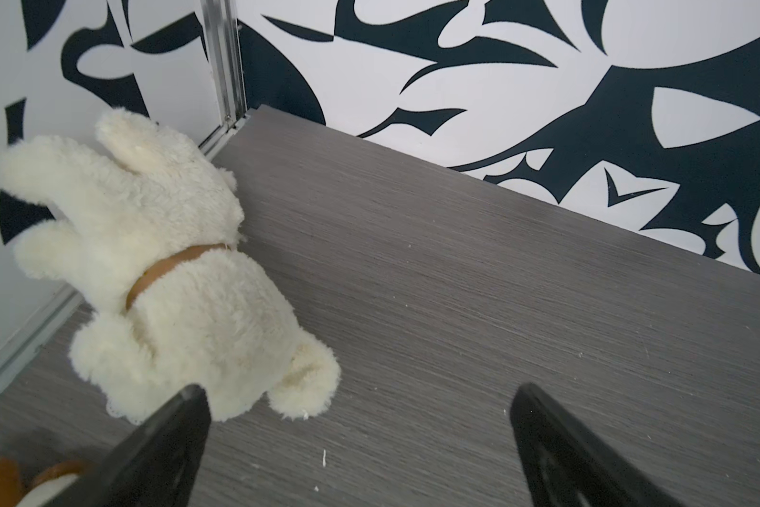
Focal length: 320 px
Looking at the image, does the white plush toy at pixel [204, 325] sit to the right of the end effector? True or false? False.
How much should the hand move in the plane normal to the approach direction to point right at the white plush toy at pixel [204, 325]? Left: 91 mm, down: 53 mm.
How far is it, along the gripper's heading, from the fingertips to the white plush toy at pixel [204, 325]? 87 mm.
